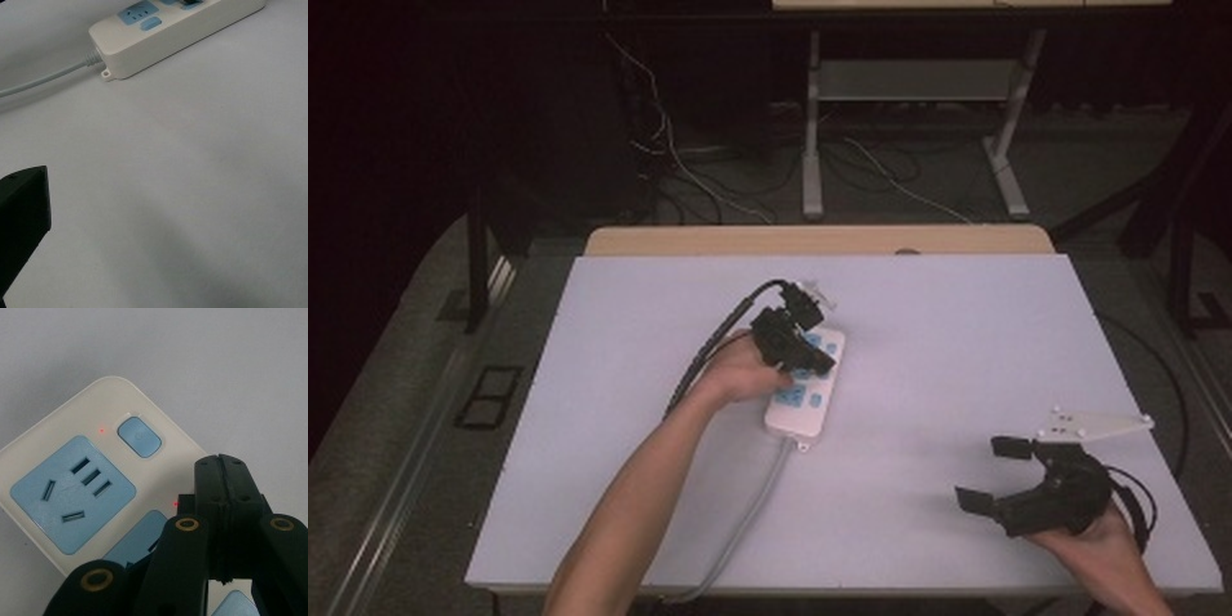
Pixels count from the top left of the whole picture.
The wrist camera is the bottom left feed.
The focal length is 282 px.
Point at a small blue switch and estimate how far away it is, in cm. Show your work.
Location: (139, 436)
Endpoints: (124, 421), (154, 451)
Apparent span = √((154 − 124)² + (451 − 421)²) = 42 px
True span ≈ 1.8 cm
Depth = focal length × true span / apparent span = 282 × 1.8 / 42 = 12.1 cm
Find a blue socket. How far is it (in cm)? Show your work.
Location: (73, 495)
Endpoints: (38, 525), (108, 459)
Apparent span = √((108 − 38)² + (525 − 459)²) = 96 px
True span ≈ 3.4 cm
Depth = focal length × true span / apparent span = 282 × 3.4 / 96 = 10.0 cm
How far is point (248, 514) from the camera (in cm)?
7.7
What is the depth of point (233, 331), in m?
0.178
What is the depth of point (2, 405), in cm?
14.0
